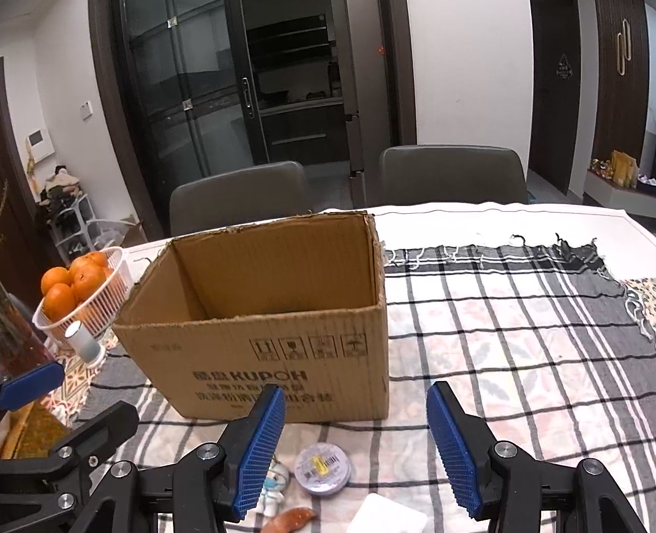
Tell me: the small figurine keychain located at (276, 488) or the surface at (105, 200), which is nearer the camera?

The small figurine keychain located at (276, 488)

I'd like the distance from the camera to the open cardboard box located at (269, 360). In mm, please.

223 mm

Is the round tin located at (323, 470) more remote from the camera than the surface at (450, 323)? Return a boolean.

False

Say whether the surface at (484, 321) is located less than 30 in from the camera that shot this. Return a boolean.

True

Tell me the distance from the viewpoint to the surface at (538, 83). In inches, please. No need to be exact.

95 in

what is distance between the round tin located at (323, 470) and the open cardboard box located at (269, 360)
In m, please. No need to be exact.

0.11 m

